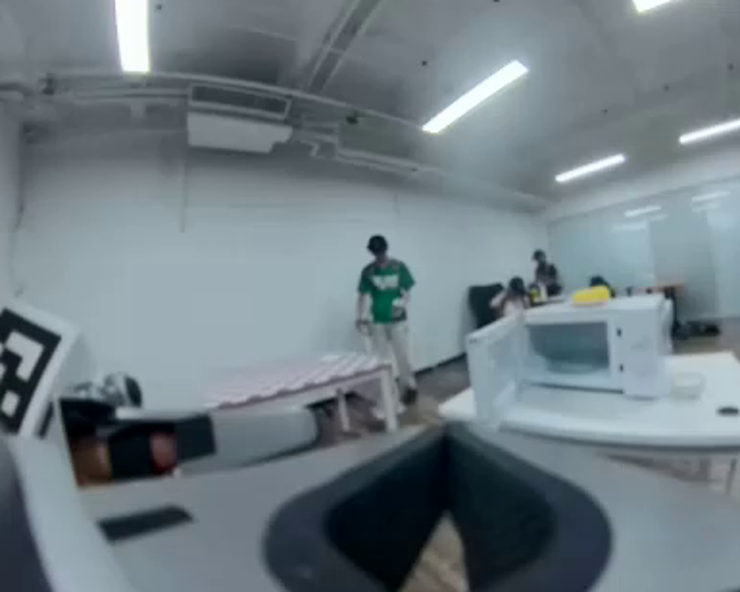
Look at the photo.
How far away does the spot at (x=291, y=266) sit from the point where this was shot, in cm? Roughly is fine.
around 331 cm
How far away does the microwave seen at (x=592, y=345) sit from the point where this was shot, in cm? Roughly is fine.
around 84 cm
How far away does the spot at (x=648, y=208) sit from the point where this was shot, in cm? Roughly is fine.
around 348 cm
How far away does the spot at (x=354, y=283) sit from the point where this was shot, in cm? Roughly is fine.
around 363 cm
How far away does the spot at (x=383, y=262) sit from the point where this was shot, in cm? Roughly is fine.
around 283 cm
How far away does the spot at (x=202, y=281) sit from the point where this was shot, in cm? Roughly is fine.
around 290 cm
